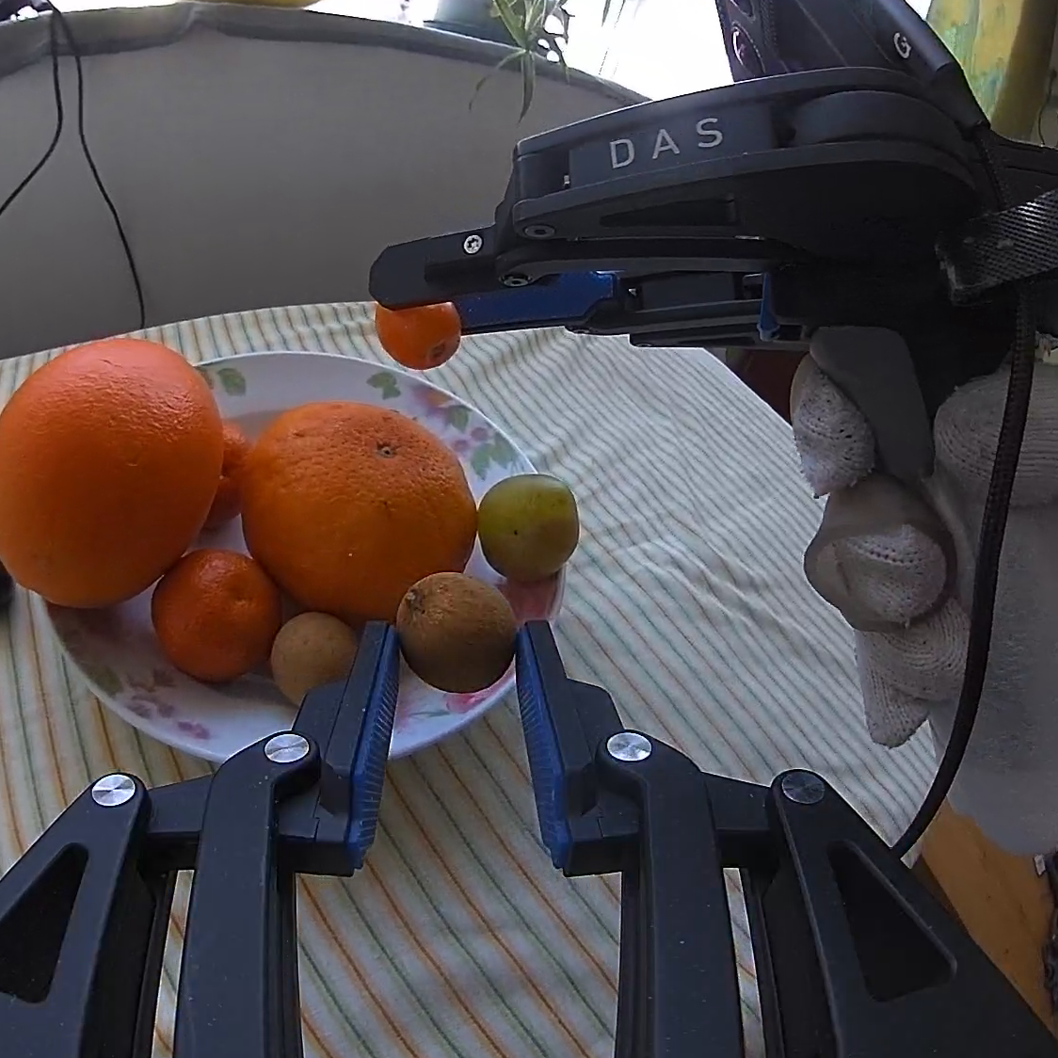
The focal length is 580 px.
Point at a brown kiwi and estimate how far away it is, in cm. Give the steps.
Pixel: (456, 626)
Edges: (456, 573), (456, 692)
Apparent size = 692 - 573 = 119 px
Physical size ≈ 2.6 cm
Depth = focal length × physical size / apparent size = 580 × 2.6 / 119 = 12.7 cm
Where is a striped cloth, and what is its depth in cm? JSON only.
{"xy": [466, 966], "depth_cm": 11.5}
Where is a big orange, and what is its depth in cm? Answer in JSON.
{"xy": [104, 456], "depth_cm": 11.4}
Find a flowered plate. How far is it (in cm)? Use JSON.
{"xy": [110, 647], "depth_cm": 13.6}
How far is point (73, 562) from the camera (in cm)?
11.4
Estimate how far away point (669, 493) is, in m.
0.289
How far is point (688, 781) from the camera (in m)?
0.069
